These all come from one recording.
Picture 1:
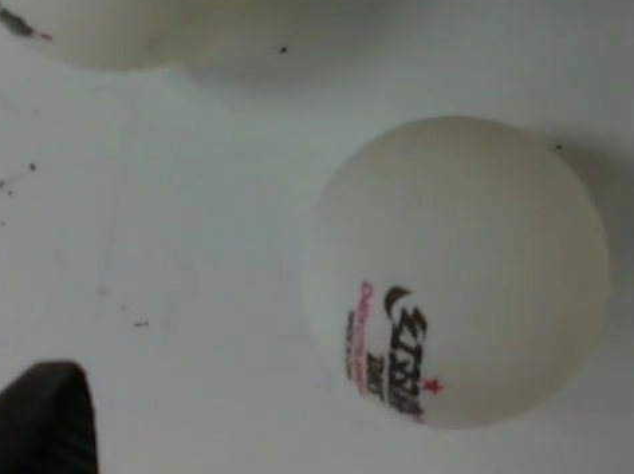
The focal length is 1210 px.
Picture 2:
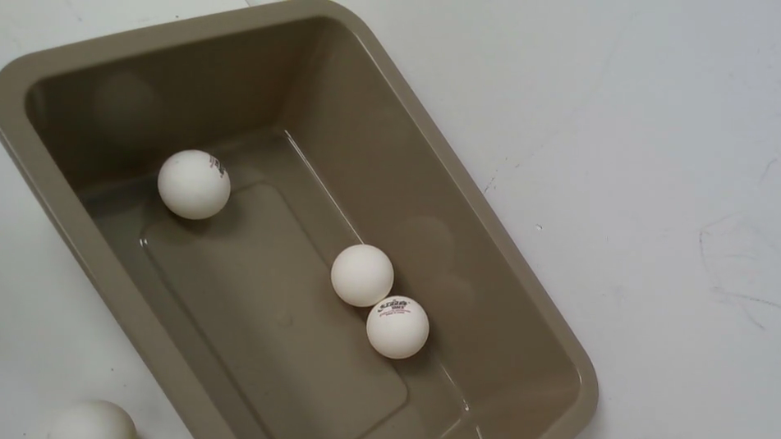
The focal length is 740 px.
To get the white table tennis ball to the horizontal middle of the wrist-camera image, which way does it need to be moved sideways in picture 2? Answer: right
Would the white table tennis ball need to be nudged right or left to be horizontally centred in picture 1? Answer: left
